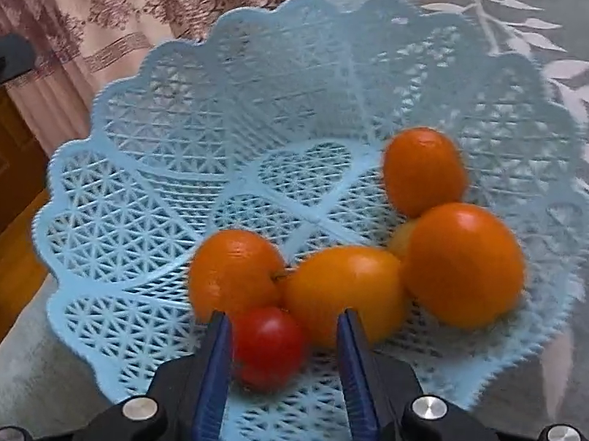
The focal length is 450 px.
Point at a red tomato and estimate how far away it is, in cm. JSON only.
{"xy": [270, 345], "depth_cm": 13.6}
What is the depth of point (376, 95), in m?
0.23
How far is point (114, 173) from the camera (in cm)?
20.4
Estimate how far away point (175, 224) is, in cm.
21.1
